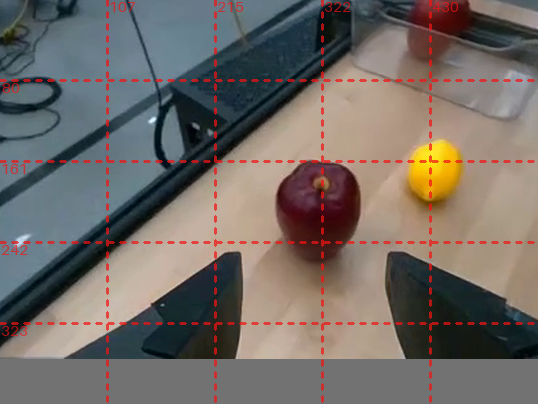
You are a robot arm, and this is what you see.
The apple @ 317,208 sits 322 millimetres from the camera.
